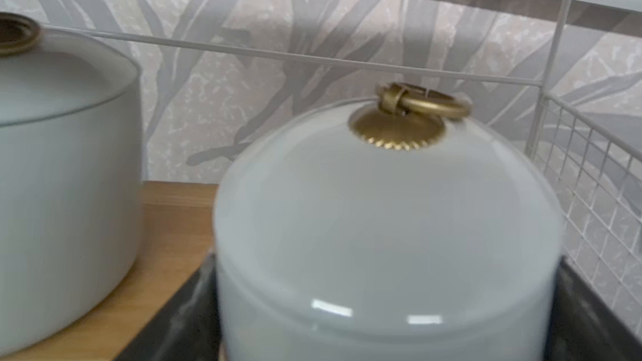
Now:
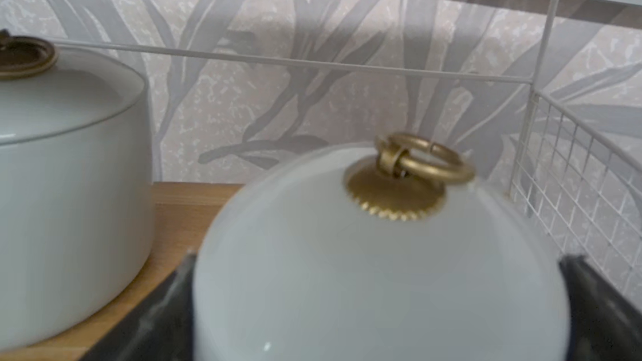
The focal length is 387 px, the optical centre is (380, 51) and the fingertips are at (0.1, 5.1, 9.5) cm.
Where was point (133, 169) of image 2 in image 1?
[123, 162]
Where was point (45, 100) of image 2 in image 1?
[28, 82]
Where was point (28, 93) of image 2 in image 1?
[9, 73]
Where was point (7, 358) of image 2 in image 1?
out of view
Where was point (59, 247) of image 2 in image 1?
[39, 246]
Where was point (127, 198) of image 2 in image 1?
[116, 194]
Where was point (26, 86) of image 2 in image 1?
[7, 66]
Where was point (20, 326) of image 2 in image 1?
out of view
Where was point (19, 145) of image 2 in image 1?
out of view
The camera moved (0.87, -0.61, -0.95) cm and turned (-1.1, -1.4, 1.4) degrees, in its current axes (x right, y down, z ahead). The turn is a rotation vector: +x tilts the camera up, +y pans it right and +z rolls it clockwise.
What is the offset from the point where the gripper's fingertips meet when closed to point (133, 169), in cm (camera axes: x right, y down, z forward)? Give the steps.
Match in image 1: (123, 162)
Lens distortion: small, but non-square pixels can throw off triangulation
Depth ≈ 15.0 cm
Right of the camera ≈ -9.6 cm
Down from the camera ≈ 4.3 cm
From the fingertips = (right, down, depth) - fingertips = (-9.6, 4.3, 15.0) - (0.1, 5.1, 9.5) = (-9.7, -0.8, 5.5) cm
Between the fingers? no
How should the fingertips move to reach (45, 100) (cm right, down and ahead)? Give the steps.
Match in image 1: (28, 82)
Lens distortion: small, but non-square pixels can throw off triangulation
Depth ≈ 12.6 cm
Right of the camera = (x - centre x) × depth / focal length = (45 - 380) × 12.6 / 387 = -10.9 cm
Down from the camera = (y - centre y) × depth / focal length = (100 - 51) × 12.6 / 387 = 1.6 cm
From the fingertips = (right, down, depth) - fingertips = (-10.9, 1.6, 12.6) - (0.1, 5.1, 9.5) = (-11.0, -3.5, 3.1) cm
Between the fingers? no
